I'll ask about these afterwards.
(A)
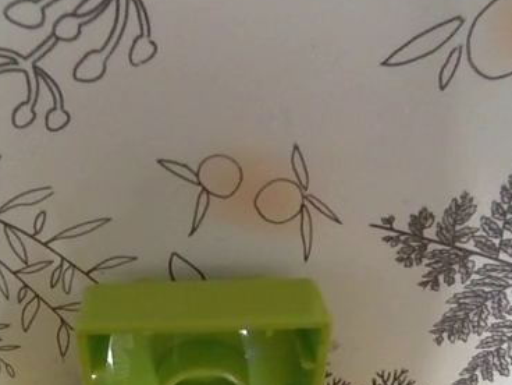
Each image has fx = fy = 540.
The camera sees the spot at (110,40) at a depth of 6.3 cm.
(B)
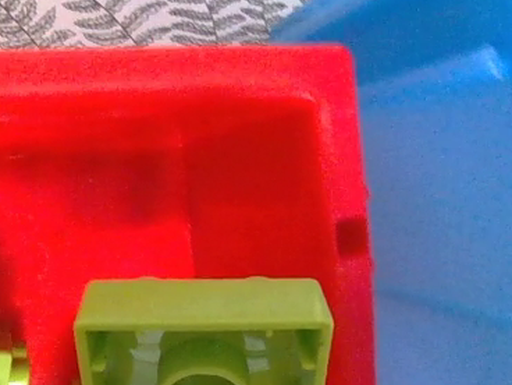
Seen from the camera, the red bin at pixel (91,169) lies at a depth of 15.3 cm.
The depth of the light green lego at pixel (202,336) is 7.1 cm.
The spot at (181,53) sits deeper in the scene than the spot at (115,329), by 2.3 cm.
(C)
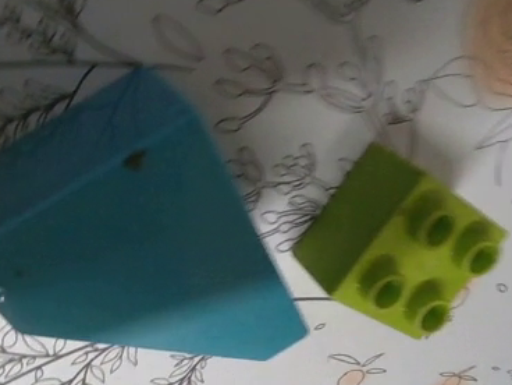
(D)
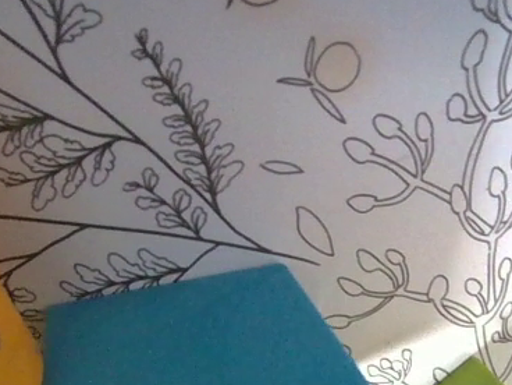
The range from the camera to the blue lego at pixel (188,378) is 6.5 cm.
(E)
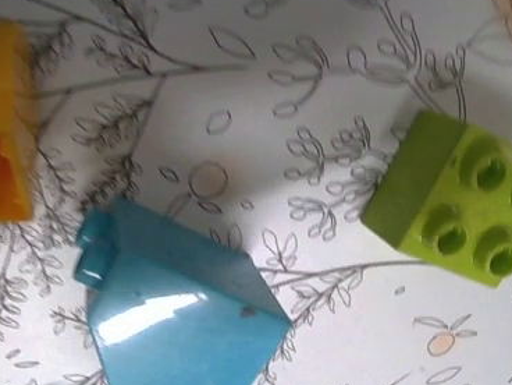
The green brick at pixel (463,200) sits 12.7 cm from the camera.
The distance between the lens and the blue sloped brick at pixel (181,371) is 10.5 cm.
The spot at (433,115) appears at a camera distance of 13.3 cm.
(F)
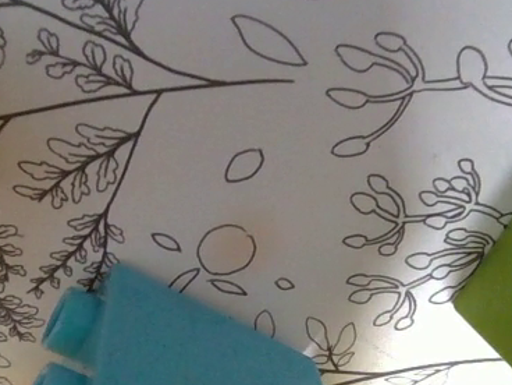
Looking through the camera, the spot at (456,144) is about 8.5 cm away.
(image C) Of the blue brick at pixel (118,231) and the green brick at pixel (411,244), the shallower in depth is the blue brick.
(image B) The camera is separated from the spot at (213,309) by 6.9 cm.
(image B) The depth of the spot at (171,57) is 8.8 cm.
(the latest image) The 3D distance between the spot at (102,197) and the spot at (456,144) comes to 5.3 cm.
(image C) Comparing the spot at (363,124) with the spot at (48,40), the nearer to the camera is the spot at (48,40).
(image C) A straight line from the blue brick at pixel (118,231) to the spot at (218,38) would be 4.5 cm long.
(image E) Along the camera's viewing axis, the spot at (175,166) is 12.4 cm out.
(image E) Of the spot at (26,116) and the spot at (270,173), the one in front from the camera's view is the spot at (26,116).
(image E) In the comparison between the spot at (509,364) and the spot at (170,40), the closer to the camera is the spot at (170,40).
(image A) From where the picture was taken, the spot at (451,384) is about 9.4 cm away.
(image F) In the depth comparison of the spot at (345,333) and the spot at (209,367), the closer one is the spot at (209,367).
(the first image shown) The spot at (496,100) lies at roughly 7.4 cm from the camera.
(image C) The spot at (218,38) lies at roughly 10.1 cm from the camera.
